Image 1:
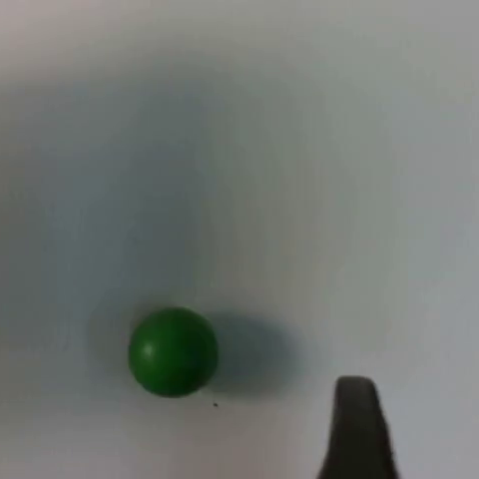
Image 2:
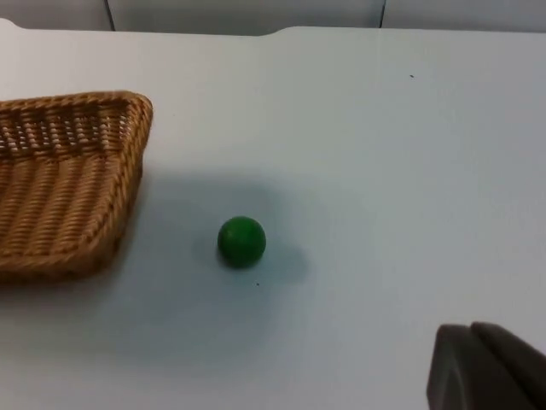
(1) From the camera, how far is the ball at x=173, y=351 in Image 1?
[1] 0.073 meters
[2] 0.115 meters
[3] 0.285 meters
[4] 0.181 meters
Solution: 3
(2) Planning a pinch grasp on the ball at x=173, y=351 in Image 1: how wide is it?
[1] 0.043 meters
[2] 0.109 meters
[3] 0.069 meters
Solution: 1
